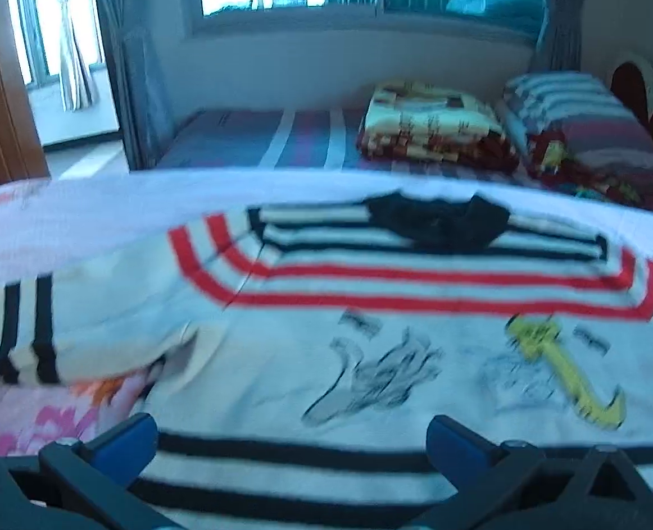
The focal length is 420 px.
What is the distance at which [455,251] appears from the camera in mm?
362

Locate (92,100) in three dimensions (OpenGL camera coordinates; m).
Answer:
(-1.888, 1.435, -2.878)

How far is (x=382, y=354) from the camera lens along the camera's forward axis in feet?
0.866

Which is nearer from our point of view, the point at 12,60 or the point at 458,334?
the point at 458,334

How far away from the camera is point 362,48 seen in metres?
1.570

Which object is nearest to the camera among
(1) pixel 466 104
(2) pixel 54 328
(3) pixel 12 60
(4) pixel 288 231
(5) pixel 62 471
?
(5) pixel 62 471

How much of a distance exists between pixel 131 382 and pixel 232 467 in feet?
0.320

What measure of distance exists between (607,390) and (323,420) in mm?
198

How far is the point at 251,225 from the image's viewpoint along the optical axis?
38.5cm

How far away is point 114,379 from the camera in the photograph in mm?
243

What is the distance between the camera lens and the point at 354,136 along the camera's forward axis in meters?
1.380

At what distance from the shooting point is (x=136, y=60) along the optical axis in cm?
143.9

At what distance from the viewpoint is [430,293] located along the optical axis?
1.032 ft

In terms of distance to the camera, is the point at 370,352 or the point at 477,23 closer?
the point at 370,352

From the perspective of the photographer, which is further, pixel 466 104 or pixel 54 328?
pixel 466 104

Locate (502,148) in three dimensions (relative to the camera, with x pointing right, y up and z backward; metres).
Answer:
(0.524, 0.358, -1.132)

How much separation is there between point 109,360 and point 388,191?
331 millimetres

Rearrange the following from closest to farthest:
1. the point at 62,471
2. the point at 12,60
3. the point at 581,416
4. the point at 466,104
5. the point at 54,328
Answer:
the point at 62,471 < the point at 581,416 < the point at 54,328 < the point at 466,104 < the point at 12,60

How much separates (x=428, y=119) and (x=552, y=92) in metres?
0.571

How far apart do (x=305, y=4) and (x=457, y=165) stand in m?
1.024

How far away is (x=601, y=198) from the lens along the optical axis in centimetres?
104.5

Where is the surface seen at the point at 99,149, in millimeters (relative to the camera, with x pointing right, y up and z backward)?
(-1796, 993, -2918)

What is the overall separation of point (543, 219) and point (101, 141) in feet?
11.335
